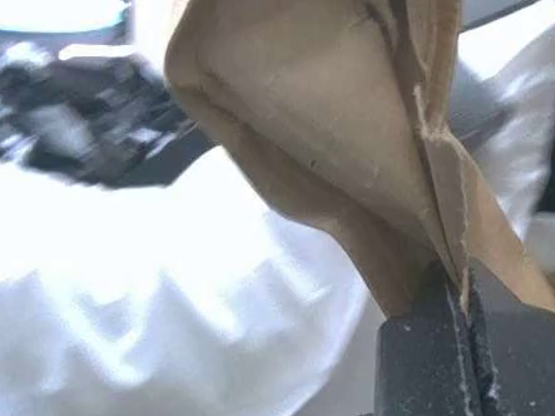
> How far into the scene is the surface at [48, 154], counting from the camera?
39.5 in
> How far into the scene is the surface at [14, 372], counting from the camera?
22.2 in
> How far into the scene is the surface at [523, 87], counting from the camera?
36.1 in
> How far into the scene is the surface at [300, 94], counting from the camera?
5.4 in
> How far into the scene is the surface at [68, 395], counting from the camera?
22.4 in
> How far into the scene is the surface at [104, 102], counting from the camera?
47.3 in
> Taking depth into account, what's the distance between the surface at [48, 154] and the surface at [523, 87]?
28.6 in
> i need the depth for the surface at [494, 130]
32.6 in
